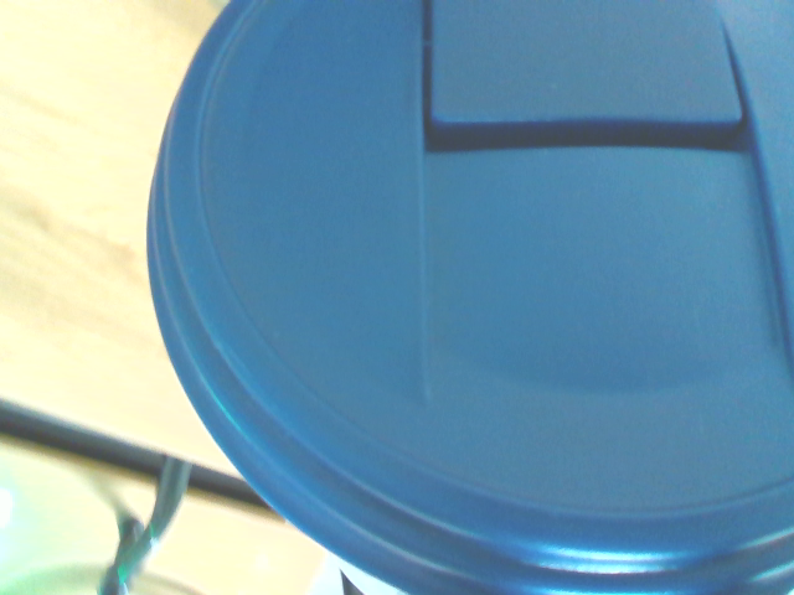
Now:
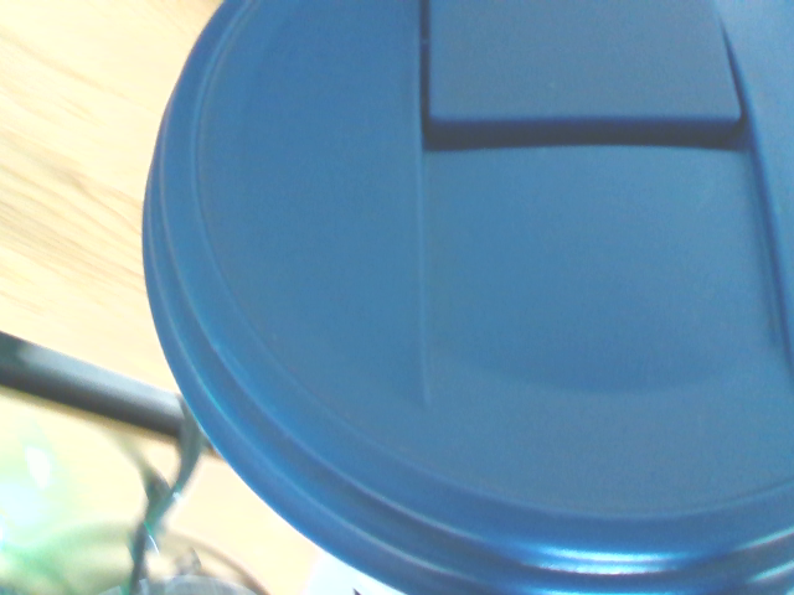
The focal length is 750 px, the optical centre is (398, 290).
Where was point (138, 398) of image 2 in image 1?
[114, 436]
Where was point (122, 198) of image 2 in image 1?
[90, 238]
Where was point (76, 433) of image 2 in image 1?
[47, 473]
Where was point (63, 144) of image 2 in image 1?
[25, 179]
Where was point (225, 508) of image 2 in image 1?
[204, 553]
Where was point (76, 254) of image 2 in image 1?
[38, 297]
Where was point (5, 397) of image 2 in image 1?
out of view
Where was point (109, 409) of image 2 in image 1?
[83, 448]
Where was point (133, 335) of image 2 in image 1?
[100, 383]
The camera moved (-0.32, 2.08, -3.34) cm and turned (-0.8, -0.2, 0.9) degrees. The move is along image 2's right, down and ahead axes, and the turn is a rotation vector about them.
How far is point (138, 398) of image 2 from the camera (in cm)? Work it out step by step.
Match in image 1: (114, 436)
Lens distortion: small
Without the rotation = (114, 436) rotated by (0.8, 0.2, -0.9) degrees = (120, 429)
Shift in y = 429 − 398 = 31 px
Pixels from centre = 429 − 290 = 139 px
Depth = (focal length × move down − pixels from centre × move ahead) ÷ shift = (750 × 2.08 − 139 × (-3.34)) ÷ 31 = (1560 − (-464.26)) ÷ 31 = 2024.26 ÷ 31 = 65.3 cm
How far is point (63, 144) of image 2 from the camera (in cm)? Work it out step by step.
Match in image 1: (25, 179)
Lens distortion: small
Without the rotation = (25, 179) rotated by (0.8, 0.2, -0.9) degrees = (26, 174)
Shift in x = 26 − 63 = -37 px
Pixels from centre = 26 − 398 = -372 px
Depth = (focal length × move right − pixels from centre × move ahead) ÷ shift = (750 × (-0.32) − (-372) × (-3.34)) ÷ (-37) = (-240 − 1242.48) ÷ (-37) = -1482.48 ÷ (-37) = 40.1 cm
